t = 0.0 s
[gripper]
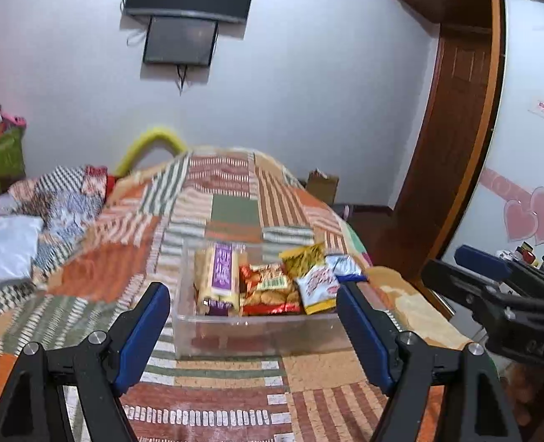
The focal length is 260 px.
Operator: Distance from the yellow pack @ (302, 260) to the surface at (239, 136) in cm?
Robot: 146.4 cm
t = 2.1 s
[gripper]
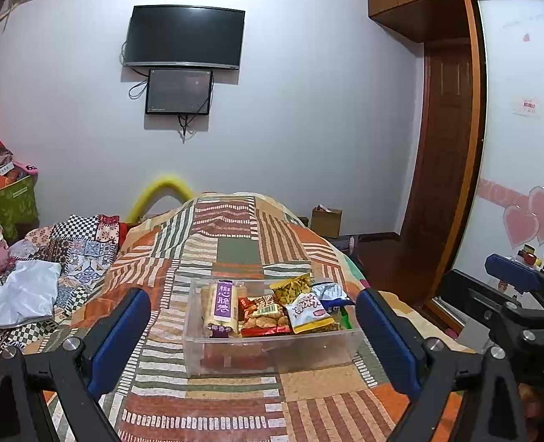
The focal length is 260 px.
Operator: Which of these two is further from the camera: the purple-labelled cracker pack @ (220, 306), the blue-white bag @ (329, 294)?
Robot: the blue-white bag
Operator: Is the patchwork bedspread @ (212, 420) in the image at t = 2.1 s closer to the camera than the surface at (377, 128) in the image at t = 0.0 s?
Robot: yep
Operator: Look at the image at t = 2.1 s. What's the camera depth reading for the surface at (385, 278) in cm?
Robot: 180.3 cm
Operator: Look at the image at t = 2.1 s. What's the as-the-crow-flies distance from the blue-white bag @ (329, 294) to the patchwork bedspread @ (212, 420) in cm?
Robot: 25.5 cm
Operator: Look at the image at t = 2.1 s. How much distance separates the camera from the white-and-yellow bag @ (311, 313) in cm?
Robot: 32.5 cm
